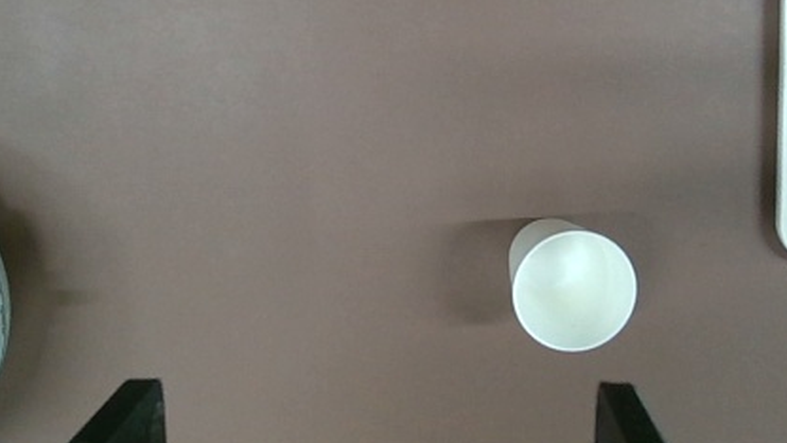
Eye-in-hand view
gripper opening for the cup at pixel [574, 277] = 0.075 m
